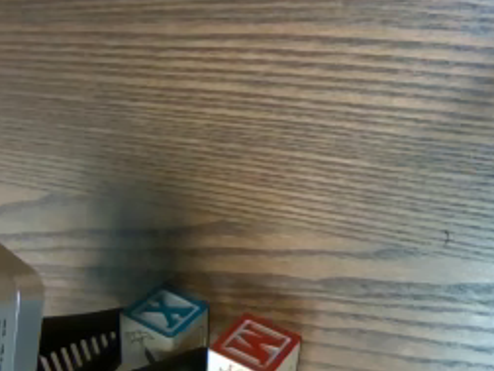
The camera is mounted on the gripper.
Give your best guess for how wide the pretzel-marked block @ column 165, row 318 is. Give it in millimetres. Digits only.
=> 41
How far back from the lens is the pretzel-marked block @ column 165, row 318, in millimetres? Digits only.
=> 290
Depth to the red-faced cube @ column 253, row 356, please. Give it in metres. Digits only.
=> 0.264
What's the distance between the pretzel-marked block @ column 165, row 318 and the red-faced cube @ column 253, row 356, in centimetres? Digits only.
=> 5.0
